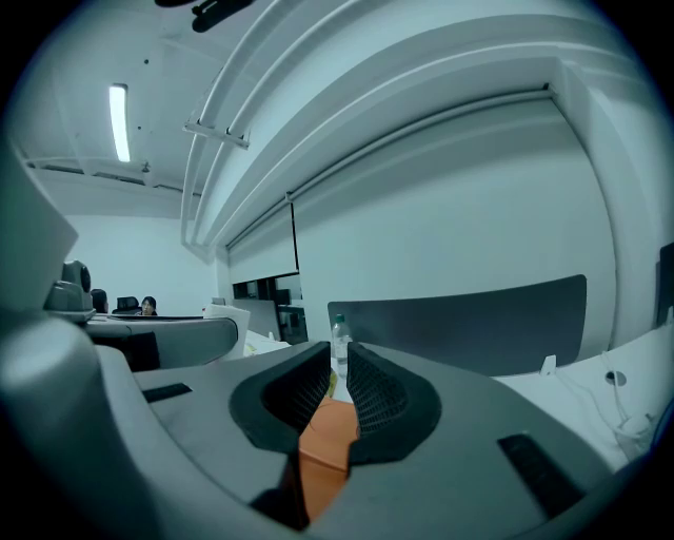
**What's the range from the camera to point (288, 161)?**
35.7 inches

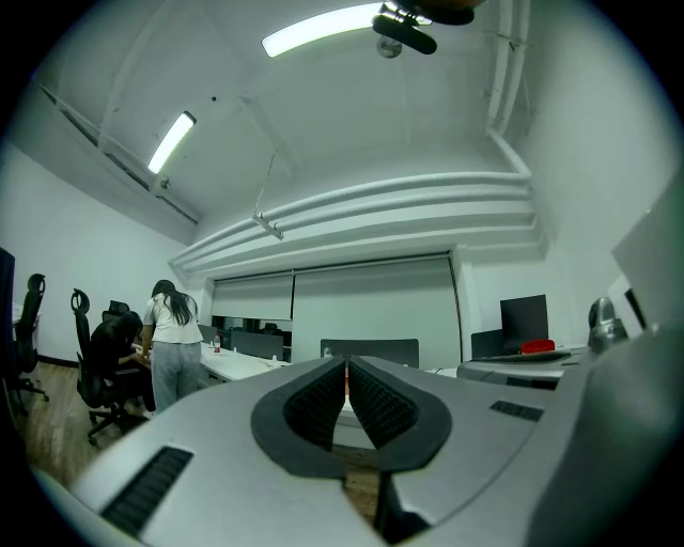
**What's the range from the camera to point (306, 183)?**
79.4 inches

